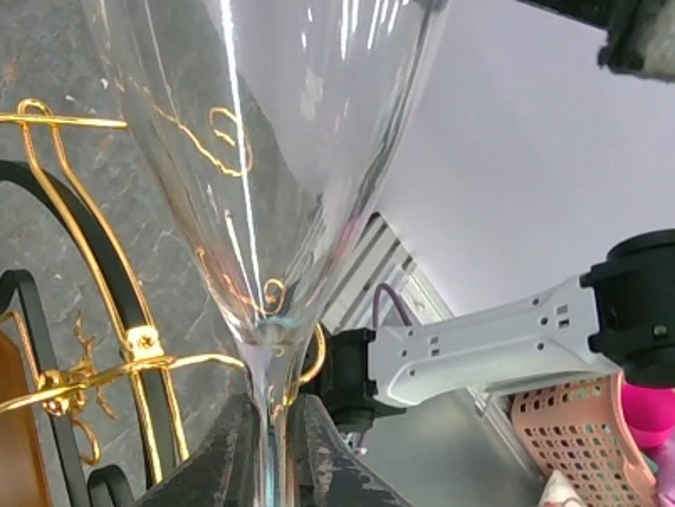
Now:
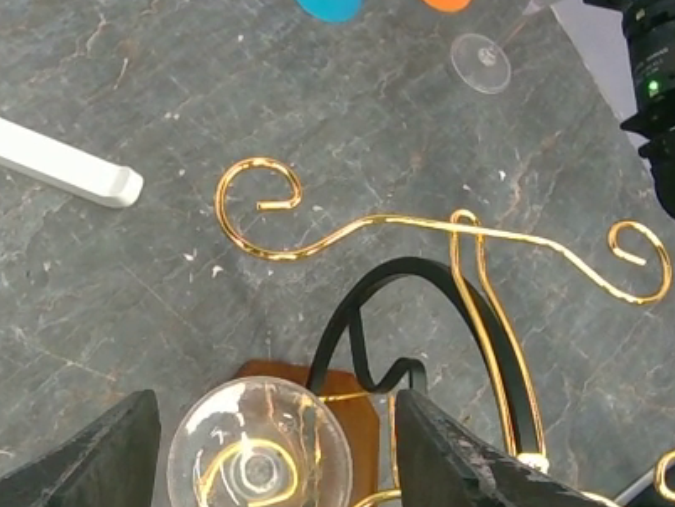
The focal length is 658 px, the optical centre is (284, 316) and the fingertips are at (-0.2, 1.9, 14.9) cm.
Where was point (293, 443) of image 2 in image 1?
out of view
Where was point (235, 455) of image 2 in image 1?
out of view
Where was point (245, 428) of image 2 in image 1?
out of view
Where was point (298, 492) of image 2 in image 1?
out of view
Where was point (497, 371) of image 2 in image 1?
[94, 261]
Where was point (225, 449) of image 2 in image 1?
out of view
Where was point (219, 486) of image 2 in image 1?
out of view
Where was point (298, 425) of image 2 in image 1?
out of view
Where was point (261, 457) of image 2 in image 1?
out of view
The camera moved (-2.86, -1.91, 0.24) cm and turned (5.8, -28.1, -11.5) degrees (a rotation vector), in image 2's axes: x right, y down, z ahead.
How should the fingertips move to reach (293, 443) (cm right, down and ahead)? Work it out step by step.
Same point in image 1: out of view, so can't triangulate
Estimated depth: about 24.5 cm
Right of the camera = (x - centre x) * depth / focal length = (293 - 284) * 24.5 / 658 = 0.3 cm
Down from the camera = (y - centre y) * depth / focal length = (443 - 316) * 24.5 / 658 = 4.7 cm
Offset = (right, down, depth) - fingertips = (0.3, 4.7, 24.5) - (-0.2, 1.9, 14.9) = (0.5, 2.8, 9.6) cm
Would the fingertips close on that exact spot? no
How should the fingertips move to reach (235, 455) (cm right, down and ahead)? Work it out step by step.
Same point in image 1: out of view, so can't triangulate
Estimated depth: about 23.8 cm
Right of the camera = (x - centre x) * depth / focal length = (235 - 284) * 23.8 / 658 = -1.8 cm
Down from the camera = (y - centre y) * depth / focal length = (455 - 316) * 23.8 / 658 = 5.0 cm
Offset = (right, down, depth) - fingertips = (-1.8, 5.0, 23.8) - (-0.2, 1.9, 14.9) = (-1.6, 3.1, 8.9) cm
Would the fingertips close on that exact spot? no
